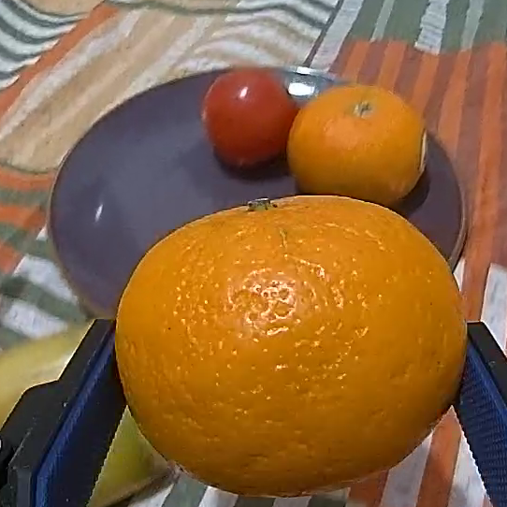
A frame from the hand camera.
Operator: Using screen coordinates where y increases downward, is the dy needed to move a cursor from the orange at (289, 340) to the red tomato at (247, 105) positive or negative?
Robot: Negative
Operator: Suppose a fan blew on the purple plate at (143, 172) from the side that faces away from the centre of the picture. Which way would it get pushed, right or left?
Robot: Right
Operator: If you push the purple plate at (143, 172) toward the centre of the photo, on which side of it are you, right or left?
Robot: Left
